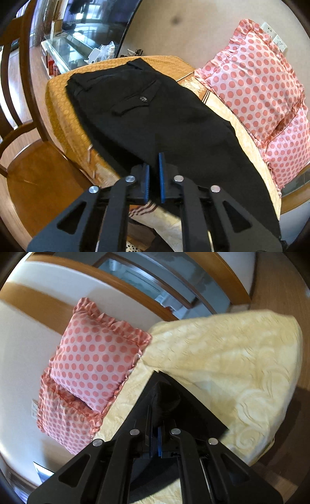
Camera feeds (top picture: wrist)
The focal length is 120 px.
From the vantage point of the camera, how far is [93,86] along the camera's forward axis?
14.5 cm

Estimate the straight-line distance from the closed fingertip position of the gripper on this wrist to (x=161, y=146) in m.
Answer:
0.022

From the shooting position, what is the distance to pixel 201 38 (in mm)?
445

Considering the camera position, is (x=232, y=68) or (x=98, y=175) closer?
(x=98, y=175)

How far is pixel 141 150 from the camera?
4.71 inches

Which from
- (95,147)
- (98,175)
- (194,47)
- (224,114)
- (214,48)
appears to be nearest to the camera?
(95,147)

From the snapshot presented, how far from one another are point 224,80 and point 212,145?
34.2 cm

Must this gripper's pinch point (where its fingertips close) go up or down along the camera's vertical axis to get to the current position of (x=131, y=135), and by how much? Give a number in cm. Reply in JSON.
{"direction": "up", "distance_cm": 2.4}

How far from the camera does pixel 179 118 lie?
0.639ft

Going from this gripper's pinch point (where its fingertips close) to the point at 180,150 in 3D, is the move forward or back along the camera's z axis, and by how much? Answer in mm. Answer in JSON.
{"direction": "forward", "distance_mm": 30}

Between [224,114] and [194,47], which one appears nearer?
[224,114]

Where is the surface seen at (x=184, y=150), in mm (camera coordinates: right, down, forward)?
(43, 34, 163)

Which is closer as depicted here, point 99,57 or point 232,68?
point 232,68

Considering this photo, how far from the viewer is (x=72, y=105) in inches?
5.57

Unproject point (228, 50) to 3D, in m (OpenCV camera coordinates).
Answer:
(0.343, -0.355, 0.387)

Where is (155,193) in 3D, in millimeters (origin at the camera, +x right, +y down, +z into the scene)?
(1, 71, 112)

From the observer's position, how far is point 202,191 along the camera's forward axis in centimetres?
6.5

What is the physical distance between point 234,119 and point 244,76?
0.183 metres

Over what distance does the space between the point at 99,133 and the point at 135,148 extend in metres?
0.044

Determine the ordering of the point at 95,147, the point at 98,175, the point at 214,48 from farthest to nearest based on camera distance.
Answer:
the point at 214,48 → the point at 98,175 → the point at 95,147

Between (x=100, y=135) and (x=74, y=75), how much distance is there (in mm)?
118

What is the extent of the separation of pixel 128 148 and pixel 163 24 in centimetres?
71.7

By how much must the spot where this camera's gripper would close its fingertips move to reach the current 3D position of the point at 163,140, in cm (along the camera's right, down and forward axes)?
(1.1, -1.6, 2.4)

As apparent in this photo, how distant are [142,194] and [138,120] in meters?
0.102

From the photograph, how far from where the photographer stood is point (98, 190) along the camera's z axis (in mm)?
62

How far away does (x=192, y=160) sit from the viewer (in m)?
0.160

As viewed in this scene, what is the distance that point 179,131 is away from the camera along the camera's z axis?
0.180m
